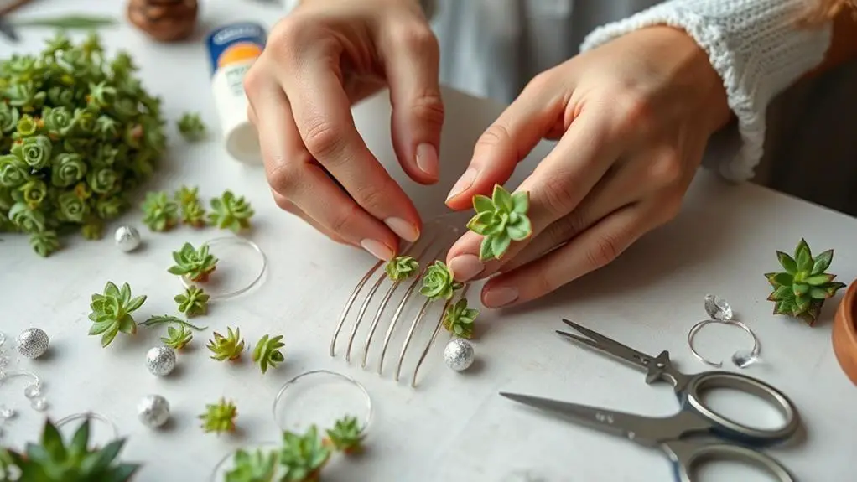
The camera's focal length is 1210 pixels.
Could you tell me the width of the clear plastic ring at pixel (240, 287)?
Approximately 3.9 cm
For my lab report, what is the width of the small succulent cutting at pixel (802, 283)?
Approximately 3.1 cm
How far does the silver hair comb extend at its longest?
Approximately 8.1 cm
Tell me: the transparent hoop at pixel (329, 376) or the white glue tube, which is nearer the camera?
The transparent hoop
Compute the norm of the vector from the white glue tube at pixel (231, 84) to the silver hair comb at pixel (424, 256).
Approximately 15.0 cm
